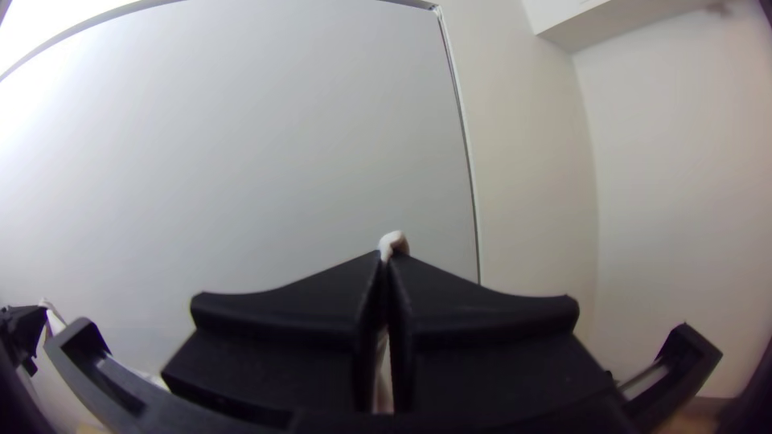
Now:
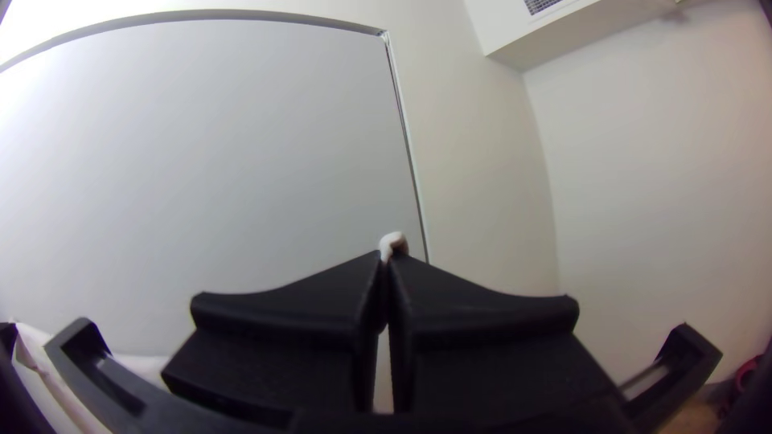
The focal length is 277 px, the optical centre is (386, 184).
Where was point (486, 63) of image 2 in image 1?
[536, 42]
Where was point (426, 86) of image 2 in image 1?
[480, 65]
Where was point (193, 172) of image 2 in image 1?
[244, 147]
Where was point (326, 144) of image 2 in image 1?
[381, 120]
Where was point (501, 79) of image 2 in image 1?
[551, 62]
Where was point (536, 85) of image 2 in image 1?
[585, 69]
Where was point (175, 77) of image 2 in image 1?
[223, 53]
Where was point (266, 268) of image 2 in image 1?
[317, 244]
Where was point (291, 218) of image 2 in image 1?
[345, 194]
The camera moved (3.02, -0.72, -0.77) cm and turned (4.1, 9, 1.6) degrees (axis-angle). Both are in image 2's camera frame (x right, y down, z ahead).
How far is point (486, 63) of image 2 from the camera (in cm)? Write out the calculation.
Same point in image 1: (536, 42)
Lens distortion: too large to triangulate
Depth by eye ≈ 115.5 cm
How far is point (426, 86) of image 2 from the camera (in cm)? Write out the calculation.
Same point in image 1: (480, 65)
Lens distortion: too large to triangulate
Depth by eye ≈ 89.5 cm
